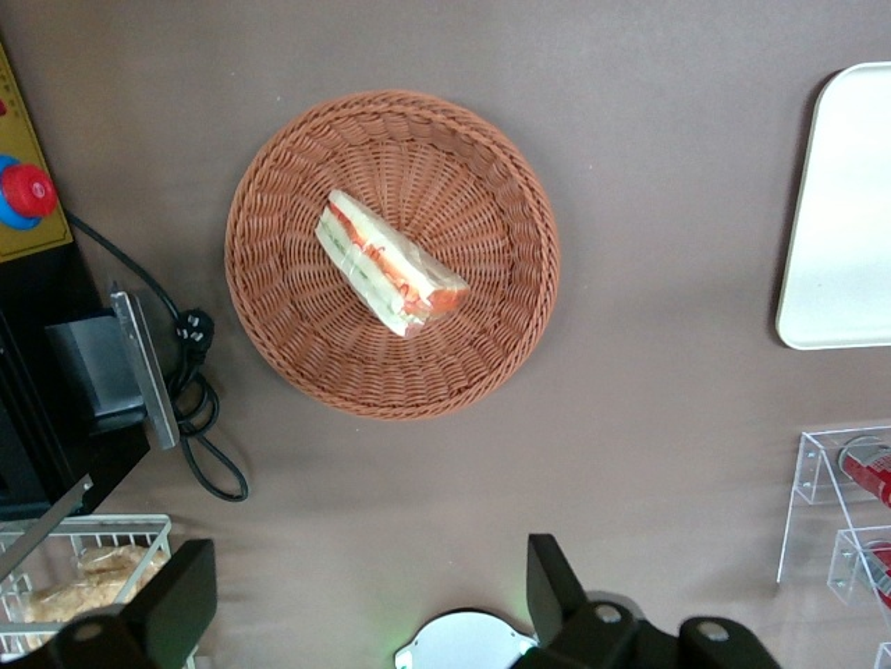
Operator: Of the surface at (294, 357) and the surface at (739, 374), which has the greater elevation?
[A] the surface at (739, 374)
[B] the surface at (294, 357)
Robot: B
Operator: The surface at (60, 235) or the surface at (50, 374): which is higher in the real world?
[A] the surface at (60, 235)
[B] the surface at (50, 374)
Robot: B
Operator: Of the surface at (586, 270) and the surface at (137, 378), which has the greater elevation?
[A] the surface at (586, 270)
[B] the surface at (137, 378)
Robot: B
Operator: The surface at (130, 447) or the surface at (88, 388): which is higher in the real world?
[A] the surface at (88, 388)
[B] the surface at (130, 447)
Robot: A
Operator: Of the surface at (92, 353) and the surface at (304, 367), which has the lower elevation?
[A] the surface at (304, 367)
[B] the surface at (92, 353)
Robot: A
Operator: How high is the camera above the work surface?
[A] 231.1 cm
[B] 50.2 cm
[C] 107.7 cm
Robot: B
